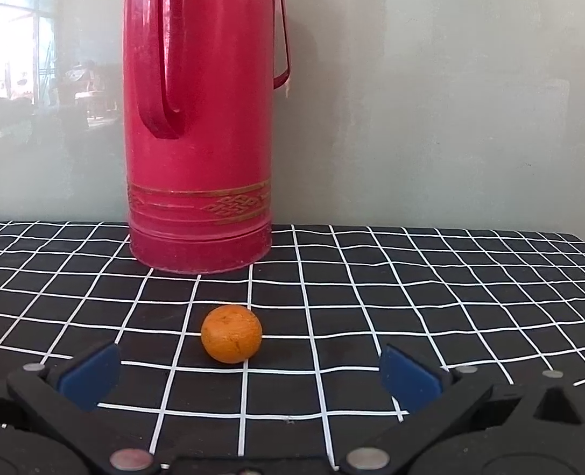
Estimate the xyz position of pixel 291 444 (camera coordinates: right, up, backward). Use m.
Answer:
(0.001, -0.106, -0.186)

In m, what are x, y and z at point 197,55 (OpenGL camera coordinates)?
(-0.070, 0.140, -0.278)

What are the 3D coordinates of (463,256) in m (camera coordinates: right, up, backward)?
(0.192, -0.020, -0.419)

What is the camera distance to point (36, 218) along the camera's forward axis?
1.498 ft

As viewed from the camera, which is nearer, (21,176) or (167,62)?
(167,62)

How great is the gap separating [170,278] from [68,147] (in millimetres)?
245

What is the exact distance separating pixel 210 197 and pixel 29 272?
0.626 ft

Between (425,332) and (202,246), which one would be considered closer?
(425,332)

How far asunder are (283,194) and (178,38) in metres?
0.24

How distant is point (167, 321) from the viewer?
0.28 metres

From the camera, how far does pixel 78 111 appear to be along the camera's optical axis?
418 millimetres

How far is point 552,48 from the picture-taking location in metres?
0.43

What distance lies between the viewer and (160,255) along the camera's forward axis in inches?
13.57

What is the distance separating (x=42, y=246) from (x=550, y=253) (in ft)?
2.01

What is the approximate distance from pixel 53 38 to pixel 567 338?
2.061ft

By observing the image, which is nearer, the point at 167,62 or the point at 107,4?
the point at 167,62

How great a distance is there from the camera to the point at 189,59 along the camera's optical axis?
27.7 cm

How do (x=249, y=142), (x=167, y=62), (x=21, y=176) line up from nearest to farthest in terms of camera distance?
1. (x=167, y=62)
2. (x=249, y=142)
3. (x=21, y=176)

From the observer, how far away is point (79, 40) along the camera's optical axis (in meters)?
0.39

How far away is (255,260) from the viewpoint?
0.38 meters

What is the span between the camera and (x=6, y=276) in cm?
30.8

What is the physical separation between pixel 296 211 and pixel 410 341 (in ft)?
0.81

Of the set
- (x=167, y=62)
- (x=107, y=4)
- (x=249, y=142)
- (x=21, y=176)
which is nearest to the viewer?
(x=167, y=62)
